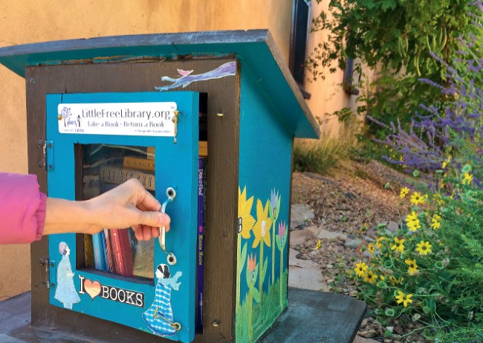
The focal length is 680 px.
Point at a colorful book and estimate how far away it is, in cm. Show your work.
Position in the image: (200, 237)
Endpoints: (200, 327), (201, 157)
Apparent size = √((201 - 200)² + (327 - 157)²) = 170 px
Physical size ≈ 29.5 cm
Distance = focal length × physical size / apparent size = 680 × 29.5 / 170 = 118.0 cm
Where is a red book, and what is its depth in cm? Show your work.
Position in the image: (122, 251)
Endpoints: (117, 228), (126, 275)
Apparent size = √((126 - 117)² + (275 - 228)²) = 48 px
Physical size ≈ 8.8 cm
Distance = focal length × physical size / apparent size = 680 × 8.8 / 48 = 124.7 cm
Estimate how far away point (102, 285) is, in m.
1.220
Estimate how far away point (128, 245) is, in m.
1.261
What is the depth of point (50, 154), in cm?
125.0
